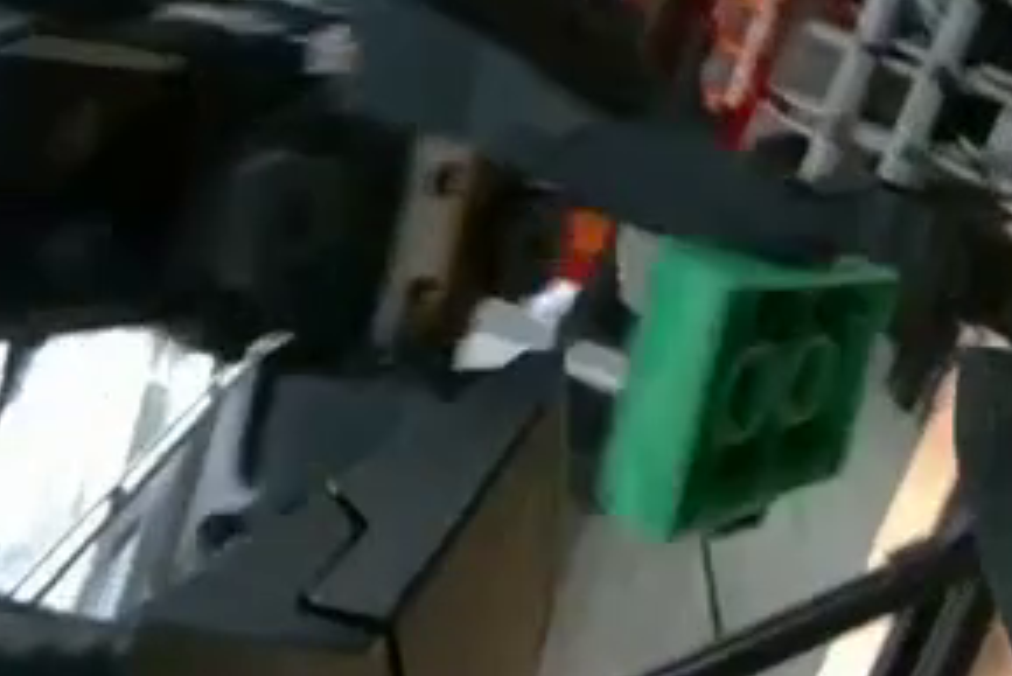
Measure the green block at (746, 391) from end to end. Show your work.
True span ≈ 3.2 cm
Endpoints: (717, 528), (774, 268)
Span in the image = √((774 − 717)² + (528 − 268)²) = 266 px
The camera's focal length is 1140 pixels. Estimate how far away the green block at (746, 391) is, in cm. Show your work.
Depth = focal length × true span / span in the image = 1140 × 3.2 / 266 = 13.7 cm
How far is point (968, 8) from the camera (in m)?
2.174
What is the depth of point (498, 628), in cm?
7.8
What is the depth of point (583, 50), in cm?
19.7
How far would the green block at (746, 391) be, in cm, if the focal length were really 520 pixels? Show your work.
Depth = focal length × true span / span in the image = 520 × 3.2 / 266 = 6.3 cm
